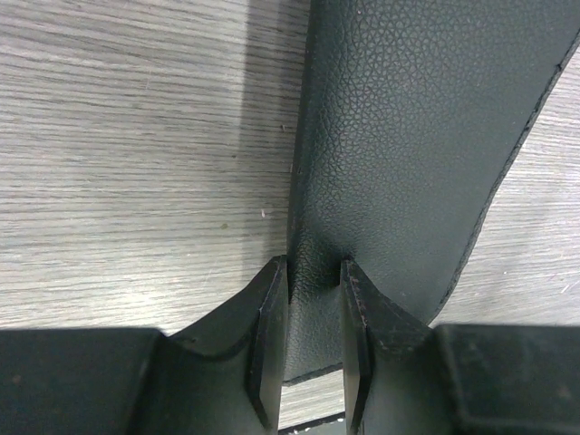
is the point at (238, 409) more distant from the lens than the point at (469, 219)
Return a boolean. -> False
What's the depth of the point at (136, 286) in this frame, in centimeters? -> 15.7 cm
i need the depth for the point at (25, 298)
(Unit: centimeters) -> 14.3 cm
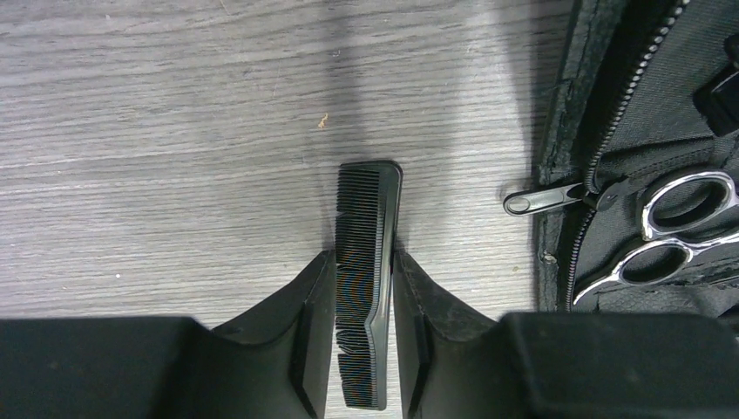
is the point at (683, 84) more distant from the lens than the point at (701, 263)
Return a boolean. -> False
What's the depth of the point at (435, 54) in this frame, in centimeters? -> 10.3 cm
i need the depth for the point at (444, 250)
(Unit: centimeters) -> 14.9 cm
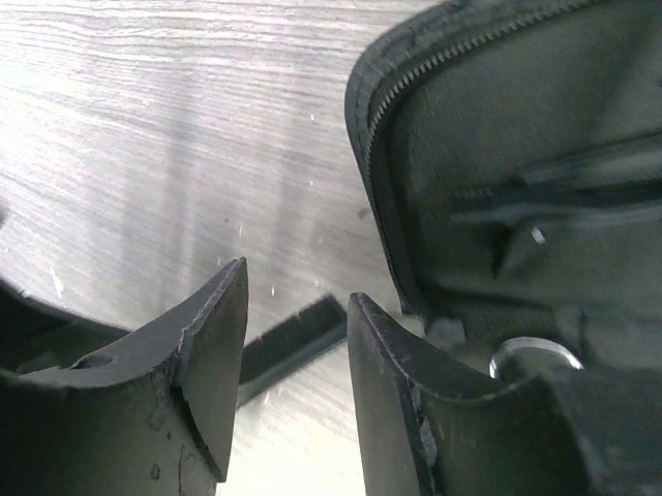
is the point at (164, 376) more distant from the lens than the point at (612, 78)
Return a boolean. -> False
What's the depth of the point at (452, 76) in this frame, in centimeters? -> 11.4 cm
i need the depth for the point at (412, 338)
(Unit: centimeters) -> 10.1 cm
